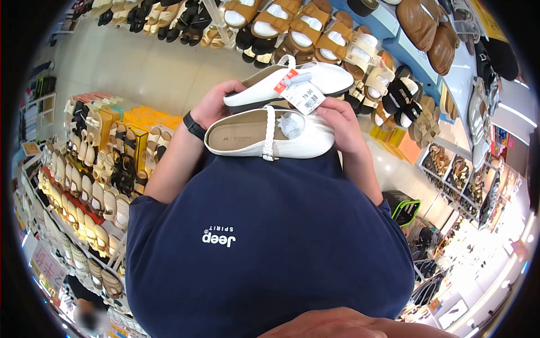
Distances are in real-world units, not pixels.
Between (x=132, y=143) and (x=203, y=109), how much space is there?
0.950 meters

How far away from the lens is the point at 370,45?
0.391 metres

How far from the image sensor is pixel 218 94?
0.255 meters

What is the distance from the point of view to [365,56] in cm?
42.6

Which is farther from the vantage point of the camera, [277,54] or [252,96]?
[277,54]

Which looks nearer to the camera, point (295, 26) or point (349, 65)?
point (295, 26)

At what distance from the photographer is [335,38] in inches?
15.59

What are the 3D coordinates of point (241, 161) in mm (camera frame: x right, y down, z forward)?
(-54, -18, 265)

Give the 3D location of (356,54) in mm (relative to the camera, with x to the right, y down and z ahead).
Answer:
(264, -395, 430)

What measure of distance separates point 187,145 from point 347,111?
0.924 ft

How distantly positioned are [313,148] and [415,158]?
50.48 inches

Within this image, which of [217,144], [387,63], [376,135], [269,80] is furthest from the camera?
[376,135]

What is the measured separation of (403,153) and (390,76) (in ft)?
2.575

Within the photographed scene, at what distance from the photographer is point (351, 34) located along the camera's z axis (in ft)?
1.234

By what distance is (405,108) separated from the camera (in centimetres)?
52.2

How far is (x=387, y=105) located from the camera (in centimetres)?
55.2

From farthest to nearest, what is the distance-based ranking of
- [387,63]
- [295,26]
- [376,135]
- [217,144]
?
[376,135]
[387,63]
[295,26]
[217,144]

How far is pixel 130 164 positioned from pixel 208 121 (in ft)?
3.269

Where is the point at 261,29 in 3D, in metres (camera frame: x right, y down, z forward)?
(-0.046, -0.419, 0.375)

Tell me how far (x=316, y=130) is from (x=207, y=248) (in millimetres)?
224

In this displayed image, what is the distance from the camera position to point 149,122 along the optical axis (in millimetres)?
1012

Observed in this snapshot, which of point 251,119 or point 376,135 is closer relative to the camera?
point 251,119

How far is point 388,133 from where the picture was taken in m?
1.079
